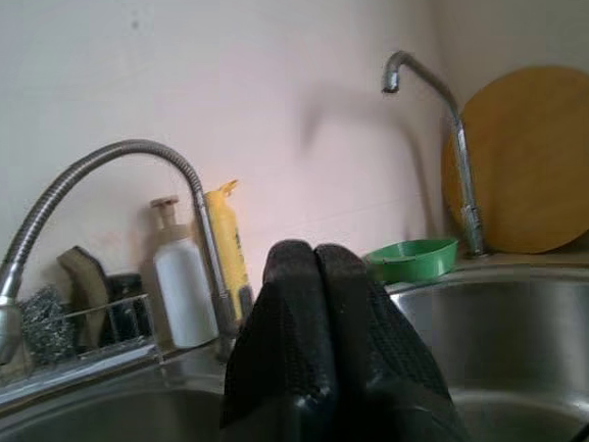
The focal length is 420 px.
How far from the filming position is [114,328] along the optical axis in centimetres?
46.4

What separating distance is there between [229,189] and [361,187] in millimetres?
237

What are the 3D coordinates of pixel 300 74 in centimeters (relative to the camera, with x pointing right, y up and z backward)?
(0.9, 23.5, -65.7)

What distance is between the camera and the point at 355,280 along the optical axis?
78 mm

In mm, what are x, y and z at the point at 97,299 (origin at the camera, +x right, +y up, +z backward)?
(-214, -86, -444)

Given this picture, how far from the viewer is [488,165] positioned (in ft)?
2.25

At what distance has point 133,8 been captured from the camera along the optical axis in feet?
1.80

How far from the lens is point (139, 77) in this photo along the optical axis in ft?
1.80

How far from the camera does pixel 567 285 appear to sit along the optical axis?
0.50 meters

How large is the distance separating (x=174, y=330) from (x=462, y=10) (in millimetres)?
754

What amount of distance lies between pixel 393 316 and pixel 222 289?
41.5cm

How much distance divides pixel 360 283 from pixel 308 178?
575 millimetres

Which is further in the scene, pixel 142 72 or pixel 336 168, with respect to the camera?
pixel 336 168

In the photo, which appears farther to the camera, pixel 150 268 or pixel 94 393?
pixel 150 268

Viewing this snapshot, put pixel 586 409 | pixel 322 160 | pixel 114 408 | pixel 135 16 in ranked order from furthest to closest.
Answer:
pixel 322 160 > pixel 135 16 > pixel 586 409 > pixel 114 408

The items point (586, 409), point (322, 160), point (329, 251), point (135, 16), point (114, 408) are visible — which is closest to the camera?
point (329, 251)

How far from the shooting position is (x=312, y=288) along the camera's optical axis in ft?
0.24

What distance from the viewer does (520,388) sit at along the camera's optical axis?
0.53 meters

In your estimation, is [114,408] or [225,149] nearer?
[114,408]

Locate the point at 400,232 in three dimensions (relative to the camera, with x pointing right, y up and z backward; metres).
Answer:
(0.184, -0.020, -0.721)

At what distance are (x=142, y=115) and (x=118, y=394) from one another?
1.128 ft

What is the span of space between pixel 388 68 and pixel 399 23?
32.6 cm

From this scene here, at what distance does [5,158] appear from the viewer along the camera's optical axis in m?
0.48
